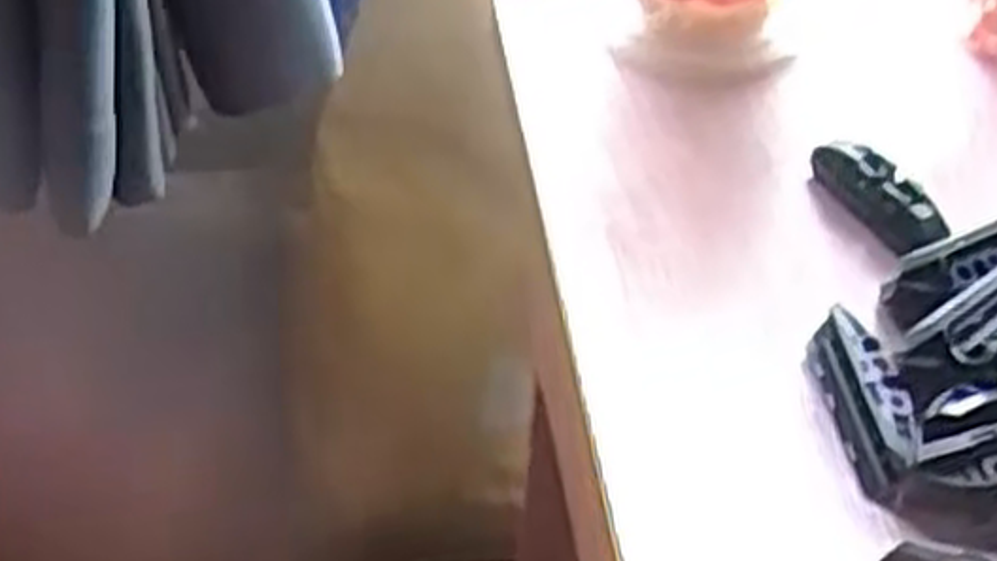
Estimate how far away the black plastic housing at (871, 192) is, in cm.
57.6
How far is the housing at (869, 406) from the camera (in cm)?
49.3
